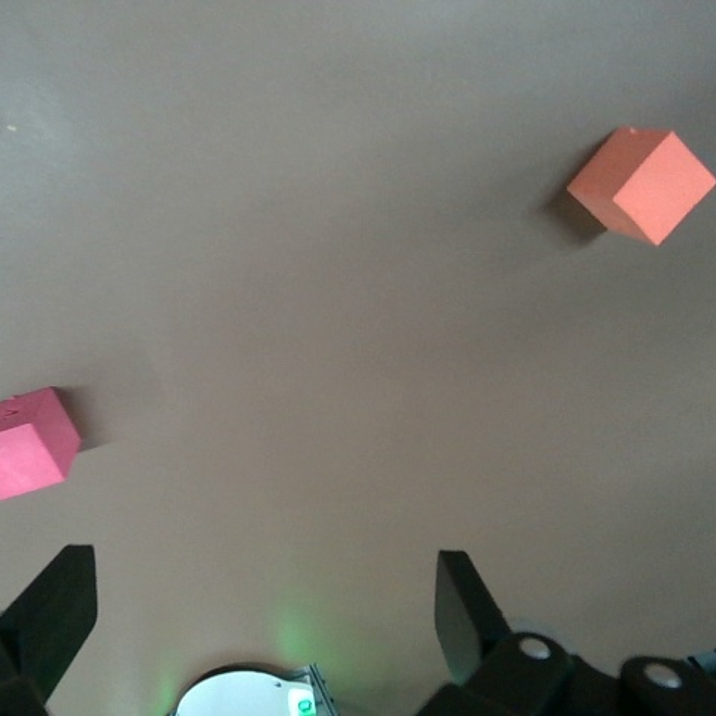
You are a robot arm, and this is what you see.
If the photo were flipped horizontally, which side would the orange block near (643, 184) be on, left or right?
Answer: left
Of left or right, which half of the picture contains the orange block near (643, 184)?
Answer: right
